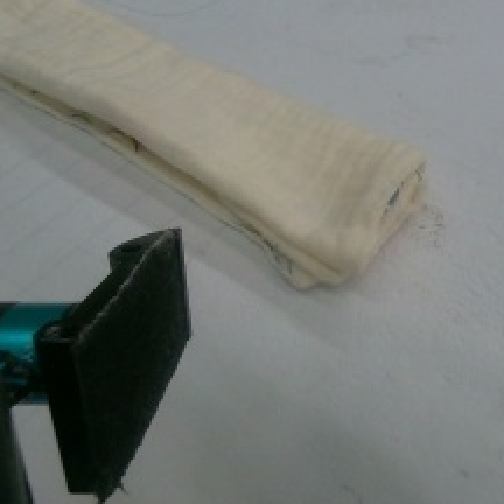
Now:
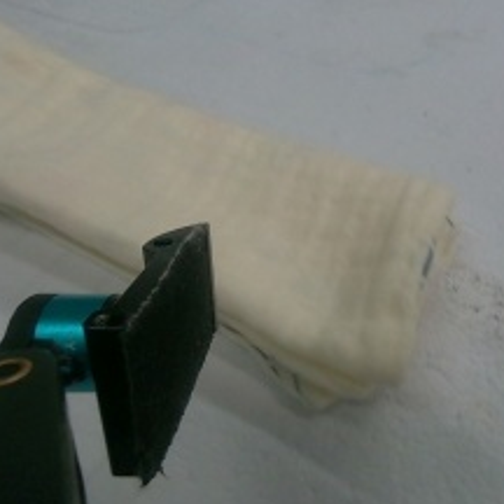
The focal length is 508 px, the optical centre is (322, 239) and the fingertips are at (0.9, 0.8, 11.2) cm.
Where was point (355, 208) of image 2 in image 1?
[351, 158]
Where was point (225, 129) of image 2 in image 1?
[266, 93]
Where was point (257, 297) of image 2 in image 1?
[272, 207]
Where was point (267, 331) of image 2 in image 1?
[273, 233]
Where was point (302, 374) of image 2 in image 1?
[294, 260]
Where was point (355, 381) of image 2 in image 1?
[332, 269]
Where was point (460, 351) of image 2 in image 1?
[408, 252]
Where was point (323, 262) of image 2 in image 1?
[322, 192]
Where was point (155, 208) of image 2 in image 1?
[208, 138]
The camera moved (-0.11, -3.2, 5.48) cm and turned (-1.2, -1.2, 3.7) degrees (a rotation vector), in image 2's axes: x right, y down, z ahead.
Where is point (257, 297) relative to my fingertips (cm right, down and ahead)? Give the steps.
In image 1: (272, 207)
Lens distortion: small
With the camera's turn undone = (272, 207) rotated by (1.2, 1.2, -3.7) degrees = (280, 199)
Disparity in y = 199 - 297 = -98 px
Pixels from centre = 199 - 239 = -40 px
Depth = (focal length · move down - pixels from centre · move ahead) / disparity = (508 · (-3.2) - (-40) · 5.48) / (-98) = (-1625.6 - (-219.2)) / (-98) = -1406.4 / (-98) = 14.4 cm
Right of the camera = (x - centre x) · depth / focal length = (257 - 322) · 14.4 / 508 = -1.8 cm
Down from the camera = (y - centre y) · depth / focal length = (297 - 239) · 14.4 / 508 = 1.6 cm
From the fingertips = (right, down, depth) - fingertips = (-1.8, 1.6, 14.4) - (0.9, 0.8, 11.2) = (-2.7, 0.8, 3.2) cm
Would closing now pinch that exact spot? no
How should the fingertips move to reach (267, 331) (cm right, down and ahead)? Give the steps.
In image 1: (273, 233)
Lens distortion: small
With the camera's turn undone = (273, 233) rotated by (1.2, 1.2, -3.7) degrees = (283, 225)
Disparity in y = 225 - 331 = -106 px
Pixels from centre = 225 - 239 = -14 px
Depth = (focal length · move down - pixels from centre · move ahead) / disparity = (508 · (-3.2) - (-14) · 5.48) / (-106) = (-1625.6 - (-76.72)) / (-106) = -1548.88 / (-106) = 14.6 cm
Right of the camera = (x - centre x) · depth / focal length = (267 - 322) · 14.6 / 508 = -1.6 cm
Down from the camera = (y - centre y) · depth / focal length = (331 - 239) · 14.6 / 508 = 2.6 cm
From the fingertips = (right, down, depth) - fingertips = (-1.6, 2.6, 14.6) - (0.9, 0.8, 11.2) = (-2.5, 1.8, 3.4) cm
Would closing now pinch that exact spot? no
